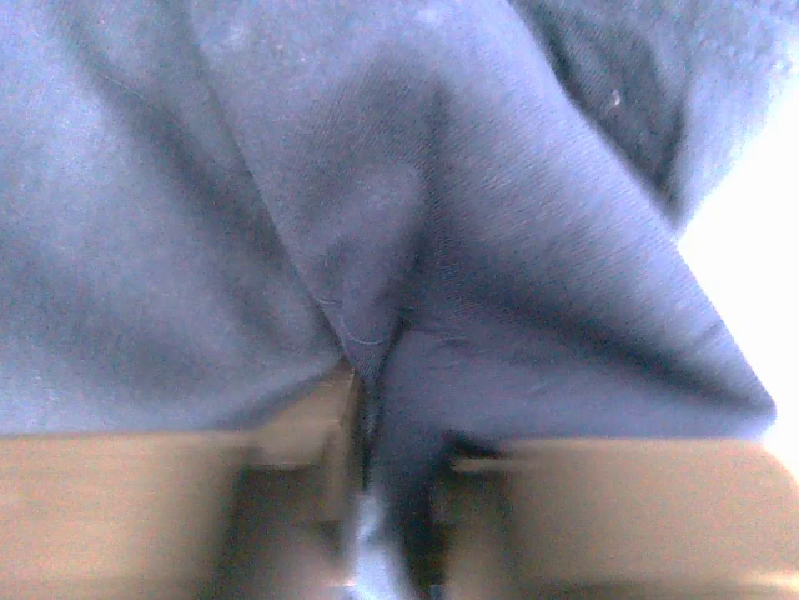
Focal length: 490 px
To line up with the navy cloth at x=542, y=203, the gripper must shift right.
